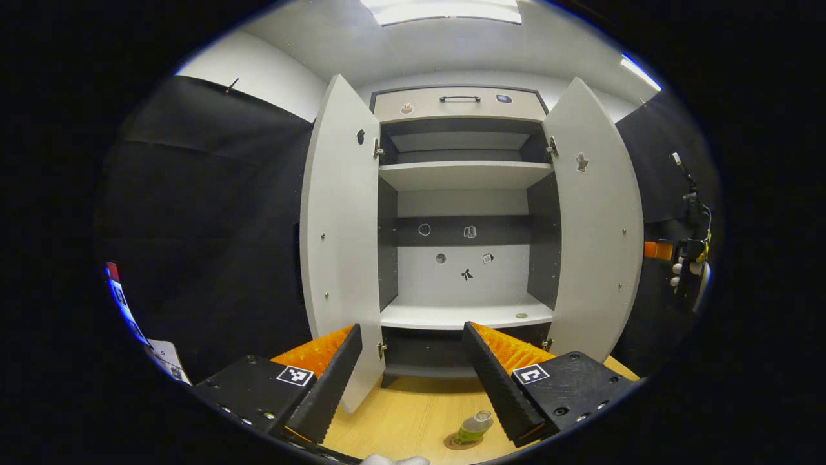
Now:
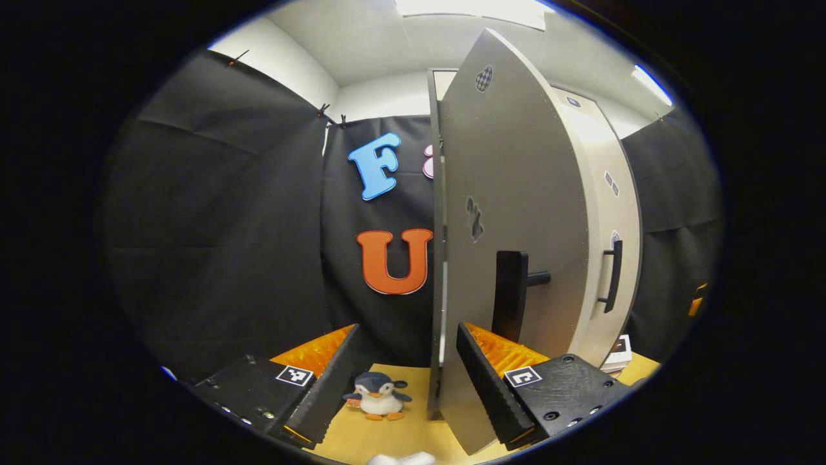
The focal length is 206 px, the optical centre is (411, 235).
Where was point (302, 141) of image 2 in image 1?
[297, 151]
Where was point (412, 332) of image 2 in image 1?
hidden
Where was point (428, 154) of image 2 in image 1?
hidden
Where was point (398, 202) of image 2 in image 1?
hidden
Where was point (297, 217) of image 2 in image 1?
[293, 213]
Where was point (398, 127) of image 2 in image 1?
hidden
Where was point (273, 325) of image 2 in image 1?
[271, 298]
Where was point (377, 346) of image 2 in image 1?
hidden
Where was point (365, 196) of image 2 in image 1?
hidden
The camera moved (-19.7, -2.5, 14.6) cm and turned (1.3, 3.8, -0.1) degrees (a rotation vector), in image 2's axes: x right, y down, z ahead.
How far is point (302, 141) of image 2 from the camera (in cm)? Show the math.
Match in image 1: (297, 151)
Lens distortion: too large to triangulate
Depth by eye ≈ 72.4 cm
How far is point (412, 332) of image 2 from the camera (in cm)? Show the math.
Match in image 1: hidden, so can't triangulate
Depth by eye ≈ 88.5 cm
